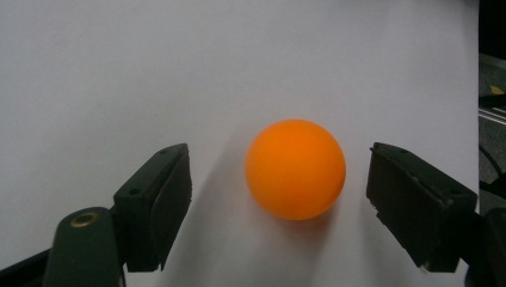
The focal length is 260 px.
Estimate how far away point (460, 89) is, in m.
0.17
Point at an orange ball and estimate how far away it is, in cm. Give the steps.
Pixel: (296, 164)
Edge pixels: (259, 134), (330, 205)
Size in the image = sqrt((330 - 259)^2 + (205 - 134)^2) = 100 px
Real size: about 3.8 cm
Distance from the camera = focal length * real size / size in the image = 260 * 3.8 / 100 = 9.9 cm
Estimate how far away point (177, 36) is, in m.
0.18
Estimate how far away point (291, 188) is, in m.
0.09
